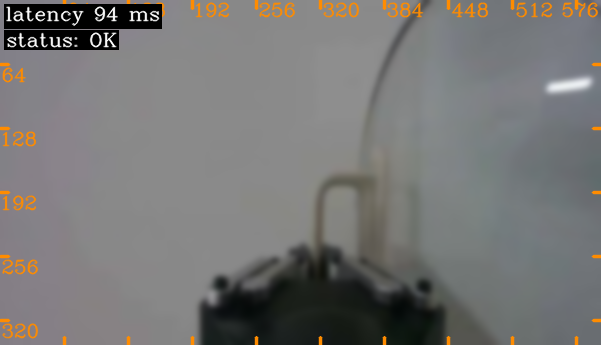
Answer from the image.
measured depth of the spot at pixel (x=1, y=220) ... 585 mm.
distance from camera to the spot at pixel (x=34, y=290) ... 586 mm.
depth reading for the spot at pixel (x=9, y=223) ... 584 mm.
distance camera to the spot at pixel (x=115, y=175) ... 584 mm.
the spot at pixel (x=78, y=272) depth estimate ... 586 mm.
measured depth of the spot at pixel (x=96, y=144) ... 587 mm.
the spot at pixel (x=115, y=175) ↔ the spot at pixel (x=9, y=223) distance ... 224 mm.
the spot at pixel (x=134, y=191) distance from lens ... 582 mm.
